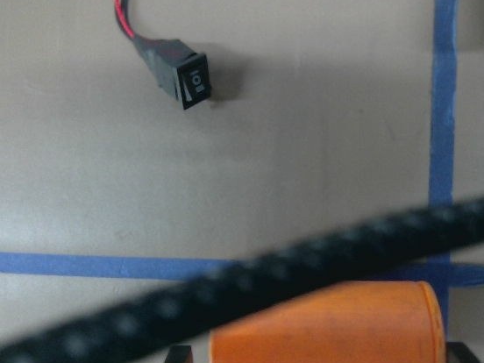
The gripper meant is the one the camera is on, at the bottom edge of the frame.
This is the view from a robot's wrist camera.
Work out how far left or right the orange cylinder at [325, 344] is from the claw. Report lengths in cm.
0.3 centimetres to the right

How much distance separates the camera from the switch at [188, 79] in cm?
approx. 16.3 centimetres

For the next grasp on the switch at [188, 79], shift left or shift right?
left

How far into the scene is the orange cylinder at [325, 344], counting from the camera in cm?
approx. 14.3 centimetres

